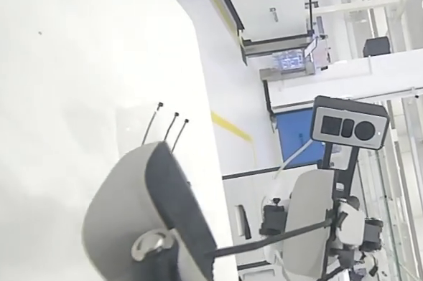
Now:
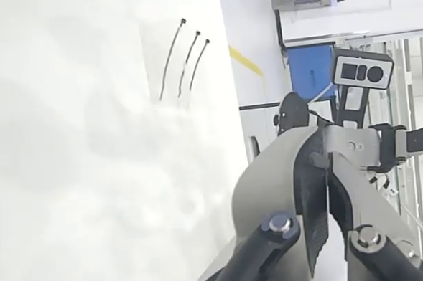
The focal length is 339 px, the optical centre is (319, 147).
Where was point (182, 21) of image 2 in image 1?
[160, 104]
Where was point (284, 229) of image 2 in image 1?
moved
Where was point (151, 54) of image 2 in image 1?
[129, 135]
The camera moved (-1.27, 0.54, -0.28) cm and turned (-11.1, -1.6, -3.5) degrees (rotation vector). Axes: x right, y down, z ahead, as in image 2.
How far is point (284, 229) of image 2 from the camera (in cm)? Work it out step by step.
Same point in image 1: it moved, so can't triangulate
Depth ≈ 9.0 cm
